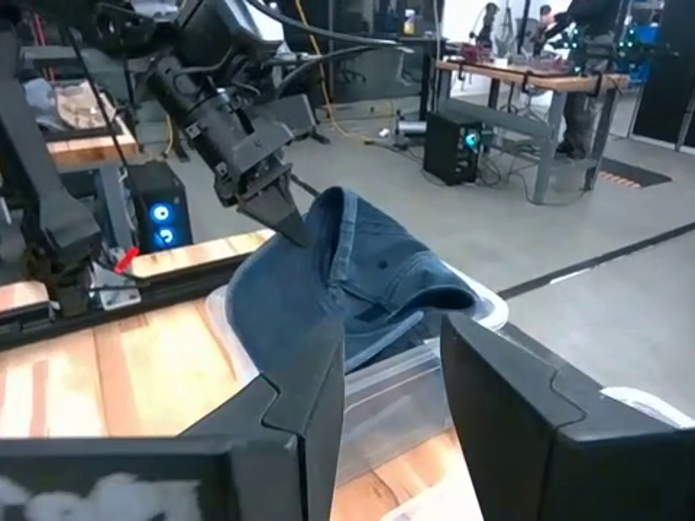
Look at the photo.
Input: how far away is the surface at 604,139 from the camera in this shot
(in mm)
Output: 3458 millimeters.
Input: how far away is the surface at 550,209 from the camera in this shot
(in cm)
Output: 332.2 centimeters.
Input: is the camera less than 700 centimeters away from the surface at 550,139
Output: Yes.
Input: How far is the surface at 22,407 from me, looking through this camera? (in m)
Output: 0.535 meters.
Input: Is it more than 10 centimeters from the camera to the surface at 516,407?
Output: No.
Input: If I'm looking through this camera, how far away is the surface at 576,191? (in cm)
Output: 360.1 centimeters.
